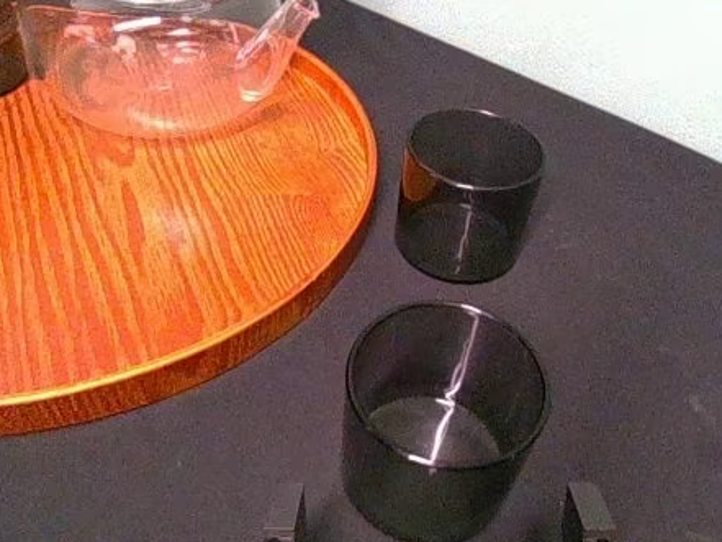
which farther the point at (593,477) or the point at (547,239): The point at (547,239)
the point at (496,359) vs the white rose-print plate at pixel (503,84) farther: Not in frame
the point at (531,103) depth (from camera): 442 mm
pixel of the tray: (84,275)
